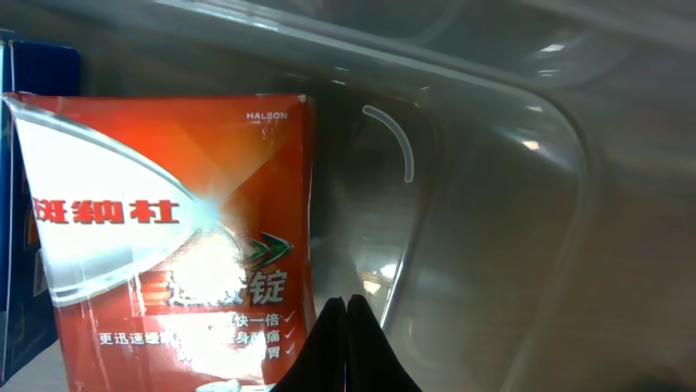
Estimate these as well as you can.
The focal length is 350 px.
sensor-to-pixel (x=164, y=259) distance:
8.7 centimetres
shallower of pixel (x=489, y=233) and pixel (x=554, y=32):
Pixel (x=554, y=32)
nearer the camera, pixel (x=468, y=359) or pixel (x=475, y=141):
Pixel (x=475, y=141)
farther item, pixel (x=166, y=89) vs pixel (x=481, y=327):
Pixel (x=481, y=327)
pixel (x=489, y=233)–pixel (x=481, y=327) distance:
4.3 centimetres
